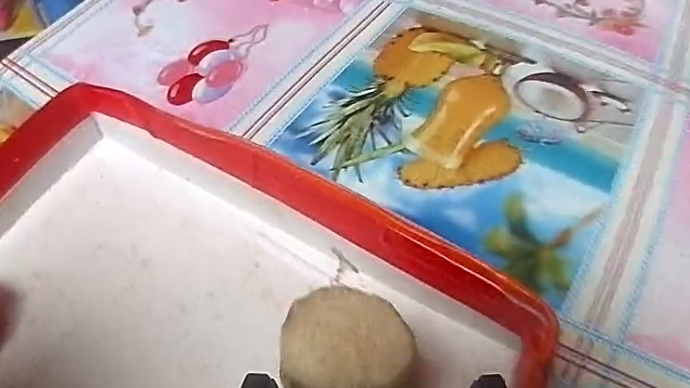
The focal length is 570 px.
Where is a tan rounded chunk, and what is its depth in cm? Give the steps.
Location: (349, 356)
Edges: (281, 354), (416, 358)
Size in the image = √((416 − 281)² + (358 − 354)²) = 135 px
Actual size ≈ 3.2 cm
Distance = focal length × actual size ÷ size in the image = 570 × 3.2 ÷ 135 = 13.5 cm
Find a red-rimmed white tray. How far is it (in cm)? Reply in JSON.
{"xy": [152, 247], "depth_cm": 18.5}
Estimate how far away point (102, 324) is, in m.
0.168
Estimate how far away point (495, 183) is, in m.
0.197
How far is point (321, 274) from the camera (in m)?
0.176
